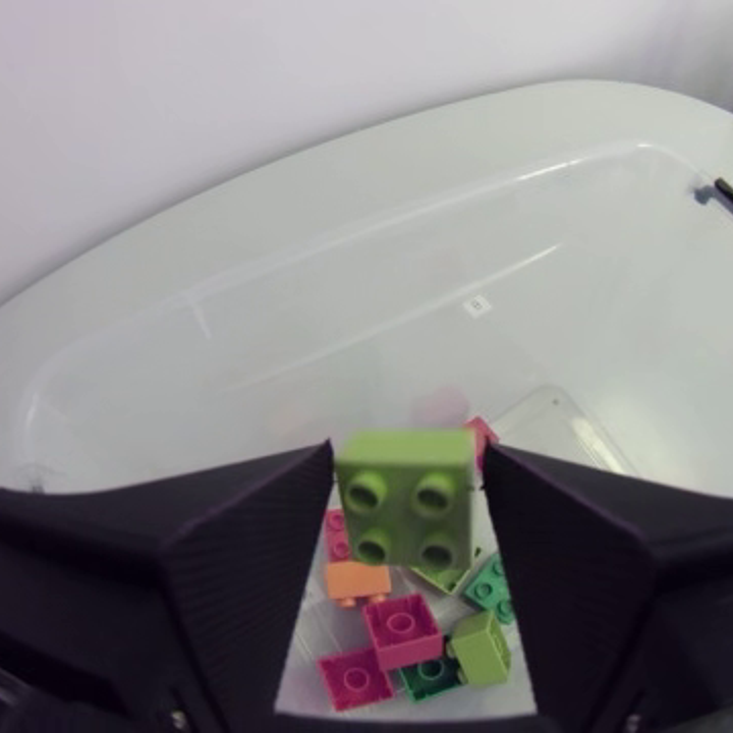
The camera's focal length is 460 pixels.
If a level laser beam moves upward across the image from its bottom, which of the pink brick at pixel (x=400, y=622) or the green brick at pixel (x=406, y=477) does it cross first?

the pink brick

With fake shallow focus locked on the nearest part of the scene, which of the green brick at pixel (x=406, y=477) or the pink brick at pixel (x=400, y=622) would look softer?

the pink brick

Towing the orange brick at pixel (x=355, y=581) and the green brick at pixel (x=406, y=477) away from the lens together, is the orange brick at pixel (x=355, y=581) the trailing one?

no

